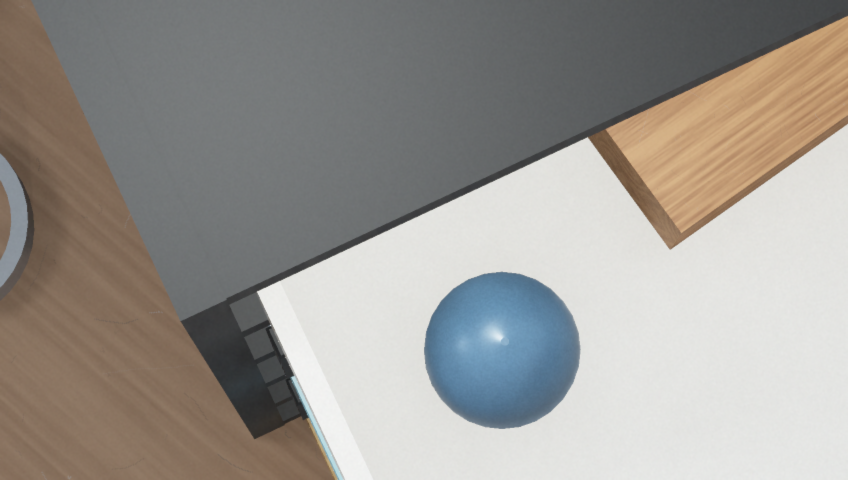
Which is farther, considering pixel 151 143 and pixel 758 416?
pixel 758 416

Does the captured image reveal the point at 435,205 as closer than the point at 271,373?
Yes

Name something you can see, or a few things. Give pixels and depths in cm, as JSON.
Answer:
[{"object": "ball", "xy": [502, 350], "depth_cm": 91.4}]

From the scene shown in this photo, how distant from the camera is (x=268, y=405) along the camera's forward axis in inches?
48.16

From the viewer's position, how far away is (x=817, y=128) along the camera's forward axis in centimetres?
93.8

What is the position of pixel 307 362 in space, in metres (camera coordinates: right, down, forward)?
(-0.037, 0.039, 0.909)

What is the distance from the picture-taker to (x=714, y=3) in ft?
2.941

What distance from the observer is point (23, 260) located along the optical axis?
1335 millimetres

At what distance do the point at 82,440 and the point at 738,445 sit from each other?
460mm

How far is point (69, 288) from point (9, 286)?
2.9cm

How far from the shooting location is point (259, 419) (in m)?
1.261

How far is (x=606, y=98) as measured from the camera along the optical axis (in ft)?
2.925

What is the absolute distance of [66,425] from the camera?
4.383 ft

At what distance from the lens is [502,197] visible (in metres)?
0.974

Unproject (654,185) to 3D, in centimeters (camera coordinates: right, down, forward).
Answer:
(7.6, -1.8, 93.5)

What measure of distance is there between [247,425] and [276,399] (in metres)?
0.035

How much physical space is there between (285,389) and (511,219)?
28.6 centimetres
